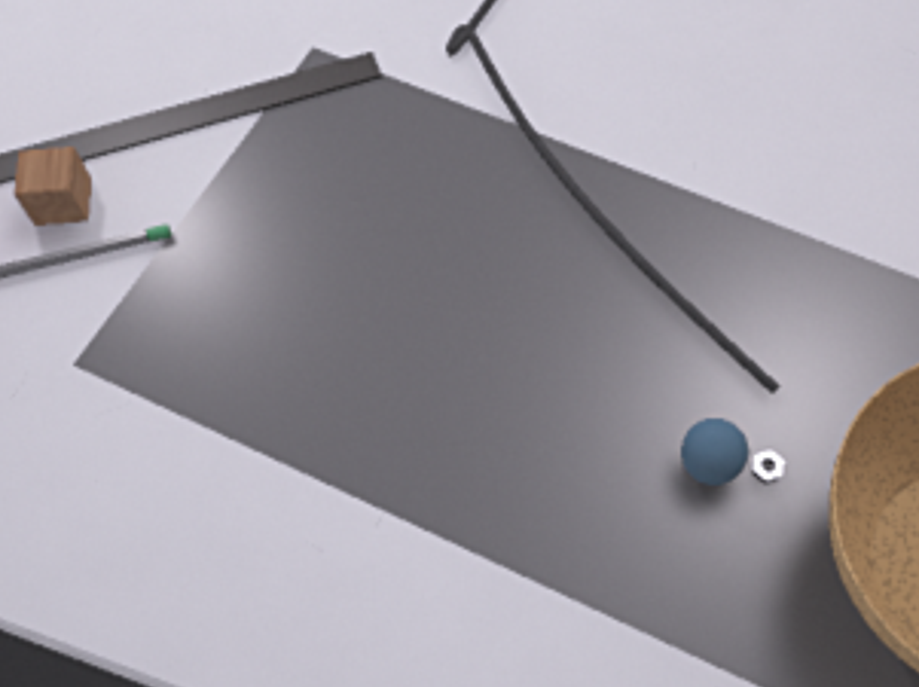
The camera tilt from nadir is 30°.
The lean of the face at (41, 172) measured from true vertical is 90°.
